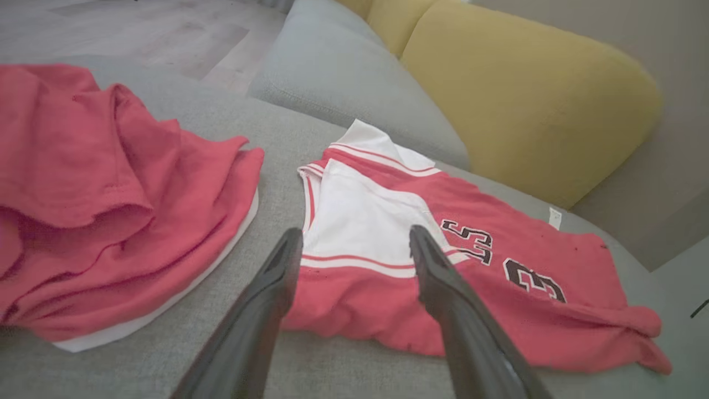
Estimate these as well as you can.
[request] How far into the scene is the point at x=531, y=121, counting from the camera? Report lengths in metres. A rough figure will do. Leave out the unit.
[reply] 0.61
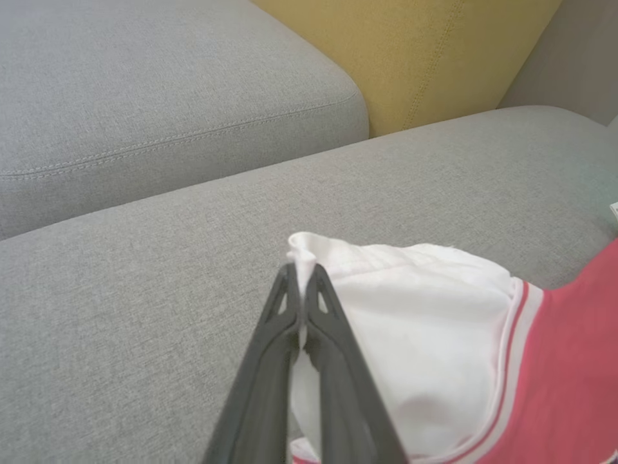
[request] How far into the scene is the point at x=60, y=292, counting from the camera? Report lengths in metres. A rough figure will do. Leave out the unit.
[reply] 0.19
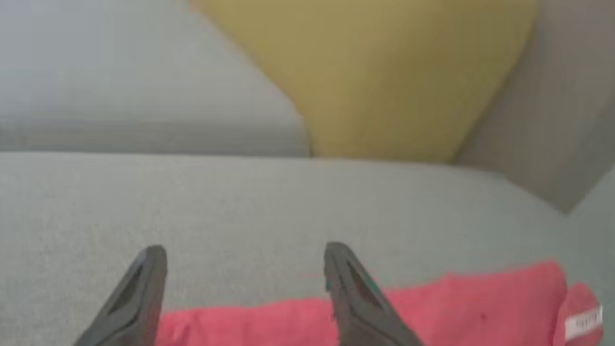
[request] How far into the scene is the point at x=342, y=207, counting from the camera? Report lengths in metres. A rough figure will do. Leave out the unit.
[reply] 0.44
